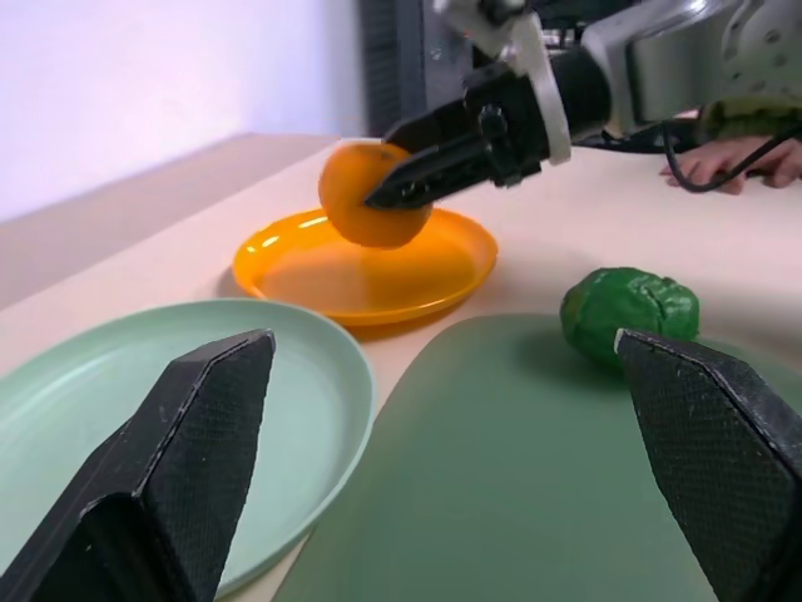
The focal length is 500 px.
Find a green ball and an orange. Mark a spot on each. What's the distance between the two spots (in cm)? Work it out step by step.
Green ball: at (614, 297), depth: about 23.8 cm
Orange: at (357, 166), depth: about 28.6 cm
Offset in the image plane: about 15.0 cm
Depth offset = 28.6 - 23.8 = 4.8 cm
Straight-line distance = sqrt(offset in the image plane^2 + depth offset^2) = sqrt(15.0^2 + 4.8^2) = 15.7 cm
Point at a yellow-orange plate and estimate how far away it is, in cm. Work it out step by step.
Position in the image: (296, 262)
Edges: (233, 267), (491, 267)
Size in the image = 491 - 233 = 258 px
Physical size: about 17.9 cm
Distance from the camera = focal length * physical size / size in the image = 500 * 17.9 / 258 = 34.7 cm
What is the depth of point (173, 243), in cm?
43.9
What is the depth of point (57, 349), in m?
0.26
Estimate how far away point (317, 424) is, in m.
0.23
